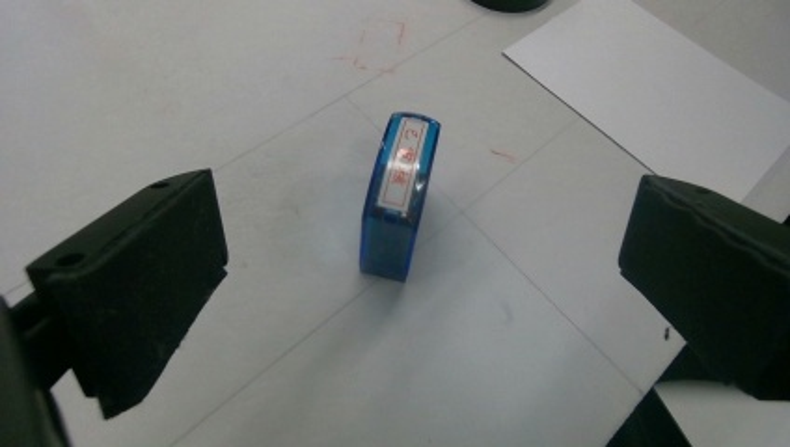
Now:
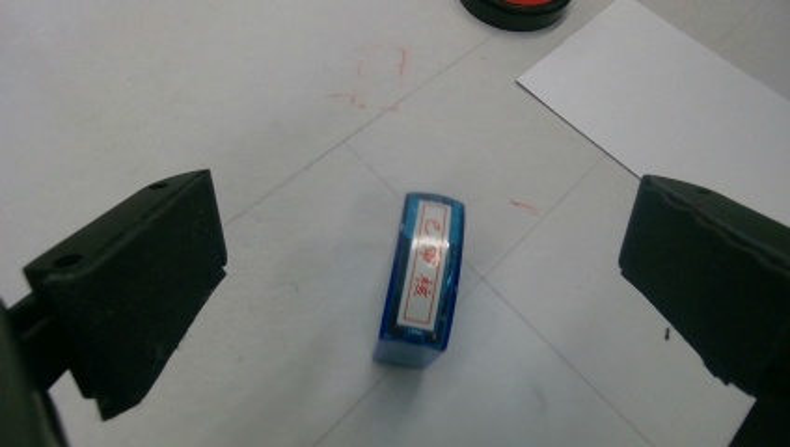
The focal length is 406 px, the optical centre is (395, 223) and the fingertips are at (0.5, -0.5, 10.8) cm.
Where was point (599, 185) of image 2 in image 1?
[572, 141]
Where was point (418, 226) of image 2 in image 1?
[399, 134]
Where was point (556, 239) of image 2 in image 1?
[530, 183]
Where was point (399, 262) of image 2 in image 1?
[381, 161]
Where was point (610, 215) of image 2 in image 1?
[581, 166]
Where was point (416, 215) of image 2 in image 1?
[398, 127]
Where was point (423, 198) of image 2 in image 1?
[406, 115]
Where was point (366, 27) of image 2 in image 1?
[370, 3]
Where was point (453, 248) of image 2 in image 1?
[427, 151]
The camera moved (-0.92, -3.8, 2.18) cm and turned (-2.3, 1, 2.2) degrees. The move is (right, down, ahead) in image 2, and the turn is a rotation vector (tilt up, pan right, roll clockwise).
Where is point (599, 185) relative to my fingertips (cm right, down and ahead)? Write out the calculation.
In image 1: (572, 141)
Lens distortion: small
Without the rotation = (572, 141) rotated by (2.3, -1, -2.2) degrees = (562, 118)
Shift in y = 118 - 185 = -67 px
Pixels from centre = 118 - 223 = -105 px
Depth = (focal length * move down - pixels from centre * move ahead) / shift = (406 * (-3.8) - (-105) * 2.18) / (-67) = (-1542.8 - (-228.9)) / (-67) = -1313.9 / (-67) = 19.6 cm
Right of the camera = (x - centre x) * depth / focal length = (599 - 395) * 19.6 / 406 = 9.8 cm
Down from the camera = (y - centre y) * depth / focal length = (185 - 223) * 19.6 / 406 = -1.8 cm
From the fingertips = (right, down, depth) - fingertips = (9.8, -1.8, 19.6) - (0.5, -0.5, 10.8) = (9.3, -1.3, 8.8) cm
If I closed now, would that point be between the fingertips? no
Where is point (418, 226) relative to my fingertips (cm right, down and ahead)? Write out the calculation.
In image 1: (399, 134)
Lens distortion: small
Without the rotation = (399, 134) rotated by (2.3, -1, -2.2) degrees = (388, 117)
Shift in y = 117 - 226 = -109 px
Pixels from centre = 117 - 223 = -106 px
Depth = (focal length * move down - pixels from centre * move ahead) / shift = (406 * (-3.8) - (-106) * 2.18) / (-109) = (-1542.8 - (-231.08)) / (-109) = -1311.72 / (-109) = 12.0 cm
Right of the camera = (x - centre x) * depth / focal length = (418 - 395) * 12.0 / 406 = 0.7 cm
Down from the camera = (y - centre y) * depth / focal length = (226 - 223) * 12.0 / 406 = 0.1 cm
From the fingertips = (right, down, depth) - fingertips = (0.7, 0.1, 12.0) - (0.5, -0.5, 10.8) = (0.2, 0.6, 1.2) cm
If I closed now, would that point be between the fingertips? maybe
